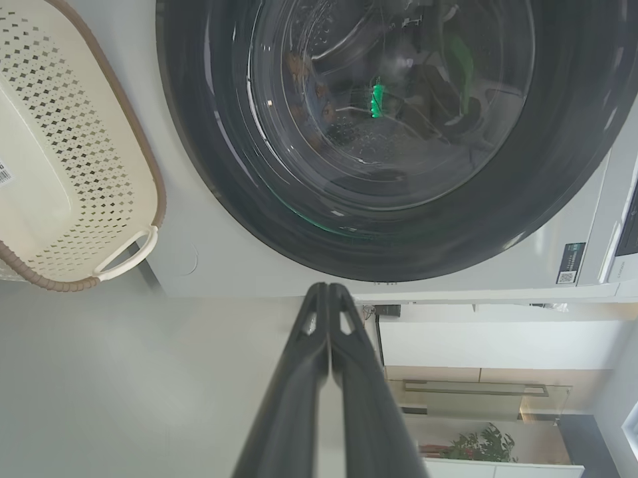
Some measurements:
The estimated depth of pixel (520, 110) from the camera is 12.1 inches.
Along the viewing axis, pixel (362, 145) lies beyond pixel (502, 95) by 3.2 inches.
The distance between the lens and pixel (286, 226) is 16.1 inches.
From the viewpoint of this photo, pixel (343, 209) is 16.1 inches away.
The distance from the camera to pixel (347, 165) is 16.1 inches.
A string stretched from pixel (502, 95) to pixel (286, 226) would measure 10.6 inches.
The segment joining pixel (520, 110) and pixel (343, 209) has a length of 8.2 inches.
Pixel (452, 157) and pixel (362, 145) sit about 4.1 inches from each other.
